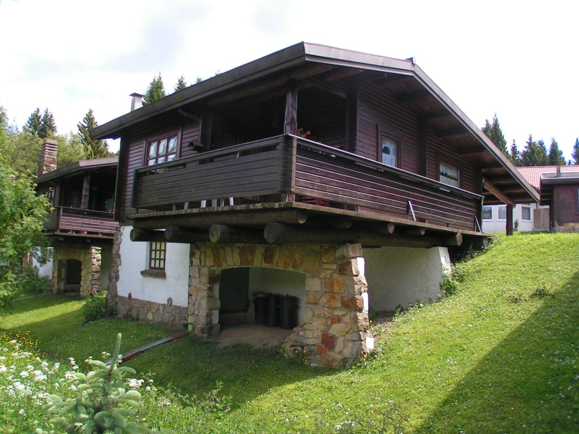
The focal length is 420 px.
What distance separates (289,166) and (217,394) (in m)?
4.23

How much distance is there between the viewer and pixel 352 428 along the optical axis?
5.40 m

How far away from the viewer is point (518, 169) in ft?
124

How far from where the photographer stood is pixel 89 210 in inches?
701

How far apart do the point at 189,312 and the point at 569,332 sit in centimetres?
848

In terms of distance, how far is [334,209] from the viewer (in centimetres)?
695

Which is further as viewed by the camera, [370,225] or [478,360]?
[370,225]

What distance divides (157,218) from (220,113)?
3140 mm

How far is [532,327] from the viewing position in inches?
280

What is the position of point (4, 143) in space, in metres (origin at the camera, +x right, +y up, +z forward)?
(-9.71, 2.49, 14.20)

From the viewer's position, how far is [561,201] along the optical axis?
23.6 m

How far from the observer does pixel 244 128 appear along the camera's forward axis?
1162 cm

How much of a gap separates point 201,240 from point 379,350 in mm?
4889

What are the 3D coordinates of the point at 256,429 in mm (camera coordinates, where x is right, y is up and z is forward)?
(-456, -2985, 5840)

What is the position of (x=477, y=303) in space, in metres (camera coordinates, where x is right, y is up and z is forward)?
(4.04, -1.86, 8.93)

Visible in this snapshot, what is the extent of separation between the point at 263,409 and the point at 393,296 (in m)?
5.96

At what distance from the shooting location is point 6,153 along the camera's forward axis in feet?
50.9

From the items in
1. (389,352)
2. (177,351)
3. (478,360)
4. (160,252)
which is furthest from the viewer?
(160,252)

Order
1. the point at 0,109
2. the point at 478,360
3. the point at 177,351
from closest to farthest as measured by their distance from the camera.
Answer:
the point at 478,360, the point at 177,351, the point at 0,109

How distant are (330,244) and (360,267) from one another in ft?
2.42

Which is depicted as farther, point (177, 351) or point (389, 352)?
point (177, 351)

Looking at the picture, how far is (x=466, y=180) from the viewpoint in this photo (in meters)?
15.1
